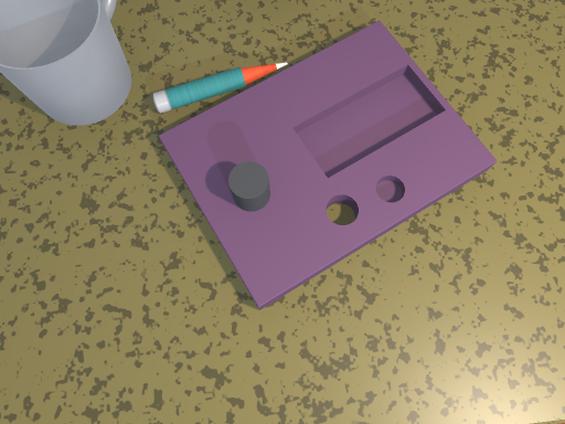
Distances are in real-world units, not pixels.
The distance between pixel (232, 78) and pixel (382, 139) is 10.5 cm.
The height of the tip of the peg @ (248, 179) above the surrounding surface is 2.1 cm.
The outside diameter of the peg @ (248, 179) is 2.2 cm.
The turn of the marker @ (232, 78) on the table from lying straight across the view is 20 degrees.
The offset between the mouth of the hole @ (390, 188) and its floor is 0.7 cm.
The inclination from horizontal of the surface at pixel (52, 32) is 86 degrees.
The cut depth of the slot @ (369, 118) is 1.0 cm.
